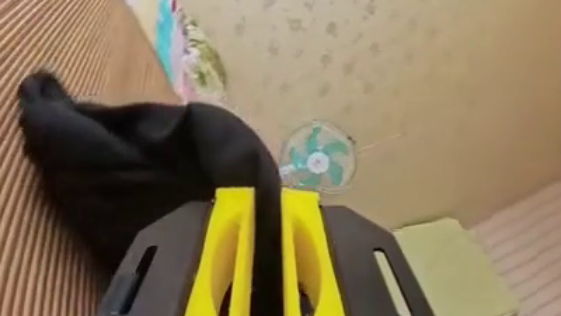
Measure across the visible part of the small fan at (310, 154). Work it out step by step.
True size ≈ 35.5 cm
Edge pixels: (284, 150), (356, 163)
Size in pixels = √((356 - 284)² + (163 - 150)²) = 73 px
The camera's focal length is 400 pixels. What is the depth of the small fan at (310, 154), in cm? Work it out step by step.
Distance = focal length × true size / size in pixels = 400 × 35.5 / 73 = 194.5 cm
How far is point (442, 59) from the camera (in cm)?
196.4
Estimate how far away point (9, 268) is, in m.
0.237
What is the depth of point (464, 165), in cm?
254.3
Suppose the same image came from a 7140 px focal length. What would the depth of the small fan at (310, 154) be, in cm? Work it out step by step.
Distance = focal length × true size / size in pixels = 7140 × 35.5 / 73 = 3472.2 cm
